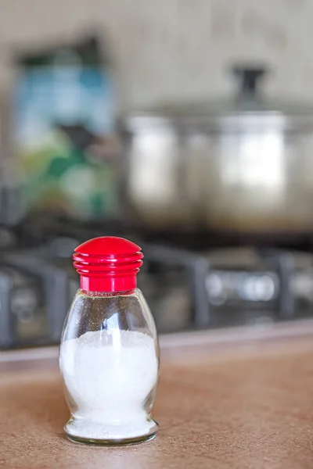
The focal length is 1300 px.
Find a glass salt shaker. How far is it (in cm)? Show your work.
Position in the image: (109, 349)
Edges: (106, 236), (111, 444)
Size in pixels = √((111 − 106)² + (444 − 236)²) = 208 px
Physical size ≈ 10.1 cm
Depth = focal length × physical size / size in pixels = 1300 × 10.1 / 208 = 63.1 cm
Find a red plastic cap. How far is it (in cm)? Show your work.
Position in the image: (108, 264)
Edges: (73, 264), (142, 263)
Size in pixels = √((142 − 73)² + (264 − 263)²) = 69 px
Physical size ≈ 3.3 cm
Depth = focal length × physical size / size in pixels = 1300 × 3.3 / 69 = 62.2 cm
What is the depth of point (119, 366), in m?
0.62
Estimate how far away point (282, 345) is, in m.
0.89
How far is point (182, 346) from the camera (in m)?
0.88
